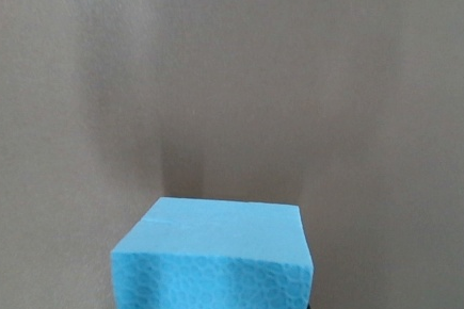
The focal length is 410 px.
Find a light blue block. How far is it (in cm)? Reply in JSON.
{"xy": [213, 275], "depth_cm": 12.2}
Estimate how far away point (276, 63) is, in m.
0.193
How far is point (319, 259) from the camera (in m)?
0.215
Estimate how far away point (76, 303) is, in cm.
20.1
